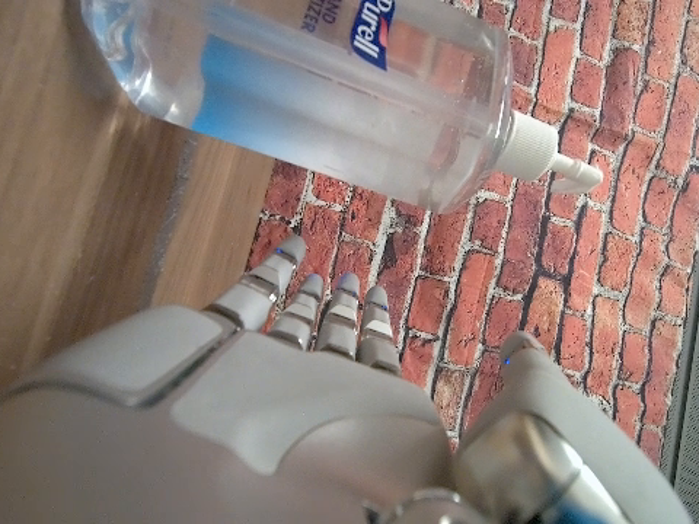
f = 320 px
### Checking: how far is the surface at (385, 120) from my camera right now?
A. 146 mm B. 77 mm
A.

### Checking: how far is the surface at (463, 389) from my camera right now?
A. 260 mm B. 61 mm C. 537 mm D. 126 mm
C.

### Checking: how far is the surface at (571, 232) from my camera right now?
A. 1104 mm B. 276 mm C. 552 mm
C.

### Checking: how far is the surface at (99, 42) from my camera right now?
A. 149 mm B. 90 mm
A.

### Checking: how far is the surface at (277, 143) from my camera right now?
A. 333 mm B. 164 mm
B.

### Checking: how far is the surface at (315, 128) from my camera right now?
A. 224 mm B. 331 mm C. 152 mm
C.

